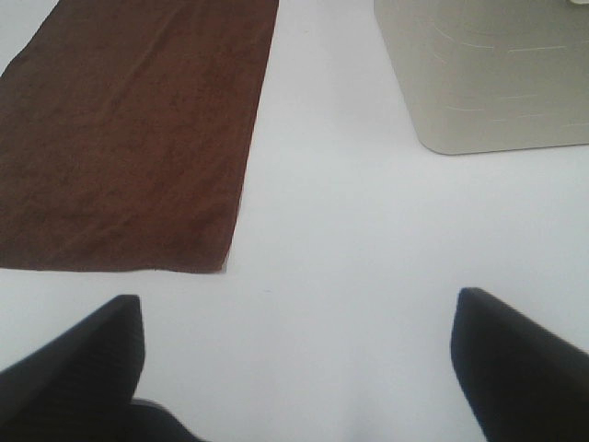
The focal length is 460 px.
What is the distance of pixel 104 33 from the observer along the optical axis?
61.3cm

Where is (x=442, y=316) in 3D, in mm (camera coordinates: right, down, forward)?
(118, 89, 371)

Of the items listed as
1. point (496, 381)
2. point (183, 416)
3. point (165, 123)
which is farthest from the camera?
point (165, 123)

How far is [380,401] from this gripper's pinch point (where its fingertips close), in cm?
24.7

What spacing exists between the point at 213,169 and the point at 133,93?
158mm

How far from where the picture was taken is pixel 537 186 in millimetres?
450

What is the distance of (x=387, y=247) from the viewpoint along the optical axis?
1.350 ft

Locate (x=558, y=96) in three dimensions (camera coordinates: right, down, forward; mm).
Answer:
(230, -95, 407)

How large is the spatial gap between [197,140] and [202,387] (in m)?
0.257

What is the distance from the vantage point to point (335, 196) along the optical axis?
0.447m

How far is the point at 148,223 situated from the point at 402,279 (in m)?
0.235

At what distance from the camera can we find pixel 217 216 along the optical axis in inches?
17.04

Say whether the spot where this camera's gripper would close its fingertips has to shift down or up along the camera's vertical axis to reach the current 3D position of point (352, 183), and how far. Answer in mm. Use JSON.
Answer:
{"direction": "up", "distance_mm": 53}

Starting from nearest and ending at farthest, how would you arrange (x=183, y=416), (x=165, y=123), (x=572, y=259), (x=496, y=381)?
(x=496, y=381)
(x=183, y=416)
(x=572, y=259)
(x=165, y=123)

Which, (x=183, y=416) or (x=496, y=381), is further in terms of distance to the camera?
(x=183, y=416)

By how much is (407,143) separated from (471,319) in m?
0.399

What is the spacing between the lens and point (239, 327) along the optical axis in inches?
14.52

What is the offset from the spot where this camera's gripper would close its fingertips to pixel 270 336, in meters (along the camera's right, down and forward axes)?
(-0.020, 0.072, 0.243)

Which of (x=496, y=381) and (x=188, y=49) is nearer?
(x=496, y=381)

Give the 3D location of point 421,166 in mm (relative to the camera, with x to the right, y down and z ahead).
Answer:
(128, -40, 469)

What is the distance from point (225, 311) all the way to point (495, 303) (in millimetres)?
296

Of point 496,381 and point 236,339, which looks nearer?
point 496,381

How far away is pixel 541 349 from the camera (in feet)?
0.283

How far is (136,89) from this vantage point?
0.545 meters

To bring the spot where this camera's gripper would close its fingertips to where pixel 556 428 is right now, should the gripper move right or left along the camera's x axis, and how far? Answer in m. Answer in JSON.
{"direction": "right", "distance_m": 0.044}

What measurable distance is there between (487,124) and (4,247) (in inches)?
17.87

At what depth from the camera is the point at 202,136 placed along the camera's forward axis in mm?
498
